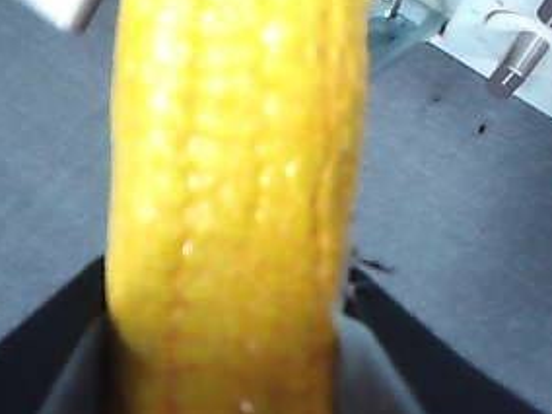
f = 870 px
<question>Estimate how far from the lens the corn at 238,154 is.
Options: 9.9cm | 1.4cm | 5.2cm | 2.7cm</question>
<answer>9.9cm</answer>
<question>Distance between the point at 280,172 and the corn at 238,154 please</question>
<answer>0.5cm.</answer>
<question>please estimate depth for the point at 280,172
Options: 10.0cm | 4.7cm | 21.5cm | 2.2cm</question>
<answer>10.0cm</answer>
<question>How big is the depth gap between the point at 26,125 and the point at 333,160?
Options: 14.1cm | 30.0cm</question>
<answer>30.0cm</answer>
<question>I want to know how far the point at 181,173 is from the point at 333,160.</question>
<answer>1.8cm.</answer>
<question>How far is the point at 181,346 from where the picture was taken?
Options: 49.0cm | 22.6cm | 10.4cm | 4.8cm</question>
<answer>10.4cm</answer>
